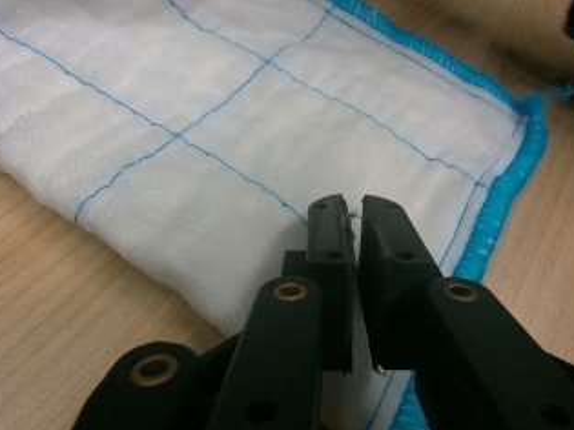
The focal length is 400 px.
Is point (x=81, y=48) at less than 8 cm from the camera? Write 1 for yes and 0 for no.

0

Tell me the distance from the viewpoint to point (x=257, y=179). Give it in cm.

13 cm

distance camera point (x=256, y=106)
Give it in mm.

145 mm

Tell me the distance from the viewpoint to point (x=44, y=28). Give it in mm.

151 mm

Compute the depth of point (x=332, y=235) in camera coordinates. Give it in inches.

3 in

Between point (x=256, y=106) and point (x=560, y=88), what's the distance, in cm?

15 cm

